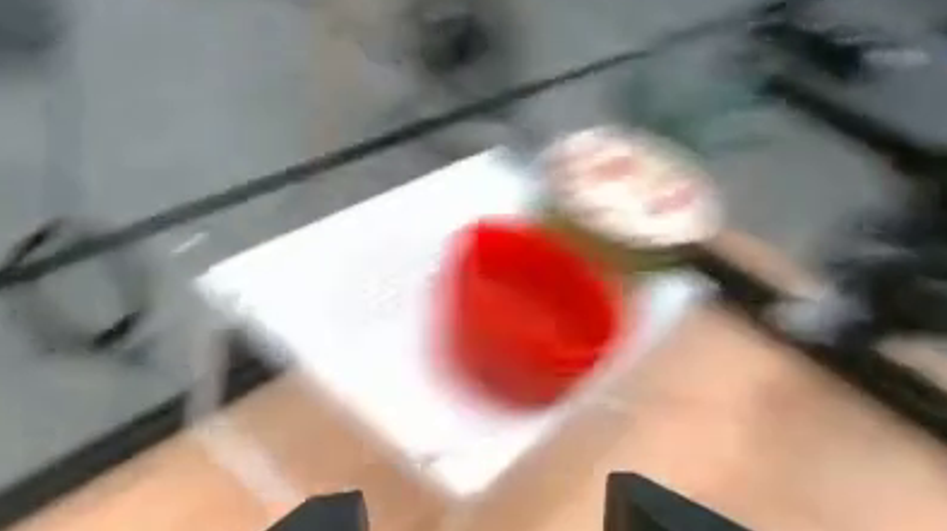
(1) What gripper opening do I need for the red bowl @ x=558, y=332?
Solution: 11.1 cm
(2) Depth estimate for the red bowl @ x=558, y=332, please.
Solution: 54.3 cm
